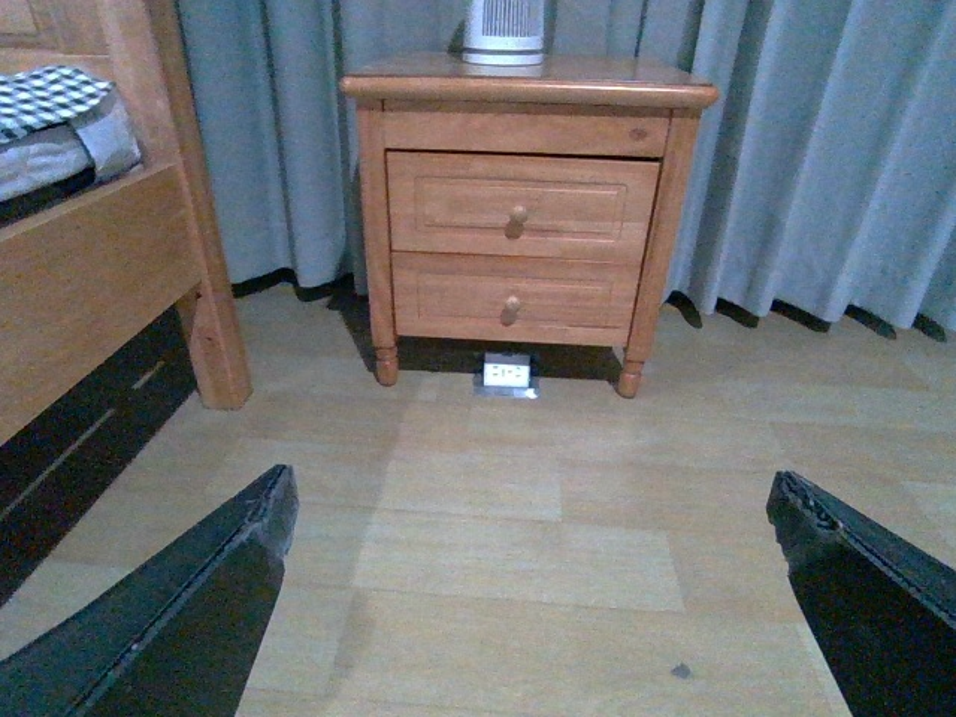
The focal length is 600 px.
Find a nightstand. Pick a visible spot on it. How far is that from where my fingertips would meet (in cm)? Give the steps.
Where the fingertips would meet: pixel (529, 492), depth ~ 10.2 cm
Nightstand: pixel (523, 187), depth ~ 84.3 cm
Forward = object depth - fingertip depth = 84.3 - 10.2 = 74.1 cm
Right of the fingertips ~ 5.6 cm
Down from the fingertips ~ -27.6 cm
Total distance = sqrt(forward**2 + right**2 + down**2) = sqrt(74.1**2 + 5.6**2 + (-27.6)**2) = 79.3 cm
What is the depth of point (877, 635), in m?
0.078
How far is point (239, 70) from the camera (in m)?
1.074
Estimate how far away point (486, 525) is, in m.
0.772
